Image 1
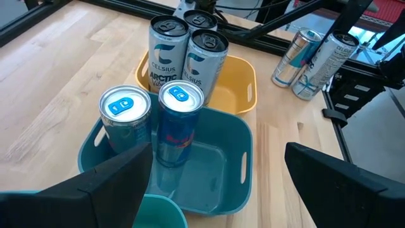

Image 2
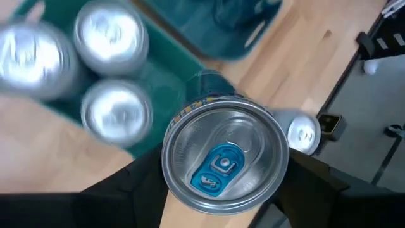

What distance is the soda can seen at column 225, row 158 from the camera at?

roughly 8.2 cm

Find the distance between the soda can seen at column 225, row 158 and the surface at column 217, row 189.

roughly 1.5 cm

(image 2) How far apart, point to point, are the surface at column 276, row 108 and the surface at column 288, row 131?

roughly 14.8 cm

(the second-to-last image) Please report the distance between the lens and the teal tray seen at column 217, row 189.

roughly 31.5 cm

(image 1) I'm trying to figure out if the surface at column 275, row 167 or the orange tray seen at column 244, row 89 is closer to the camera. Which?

the surface at column 275, row 167

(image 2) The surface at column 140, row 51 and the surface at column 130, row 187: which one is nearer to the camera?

the surface at column 130, row 187

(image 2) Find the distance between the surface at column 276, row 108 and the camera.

roughly 39.0 cm

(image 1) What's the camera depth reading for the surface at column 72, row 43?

roughly 46.0 cm

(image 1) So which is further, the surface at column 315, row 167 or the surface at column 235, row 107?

the surface at column 235, row 107

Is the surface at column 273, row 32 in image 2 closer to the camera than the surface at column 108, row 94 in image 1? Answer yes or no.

no

